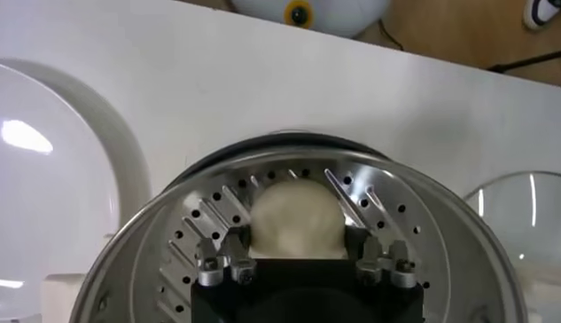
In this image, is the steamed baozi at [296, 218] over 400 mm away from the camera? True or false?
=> False.
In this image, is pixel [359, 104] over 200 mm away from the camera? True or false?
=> True.
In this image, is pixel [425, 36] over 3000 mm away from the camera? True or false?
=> False.
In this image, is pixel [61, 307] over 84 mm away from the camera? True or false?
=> True.
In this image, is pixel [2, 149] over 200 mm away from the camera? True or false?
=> True.
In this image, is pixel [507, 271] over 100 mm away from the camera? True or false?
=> True.
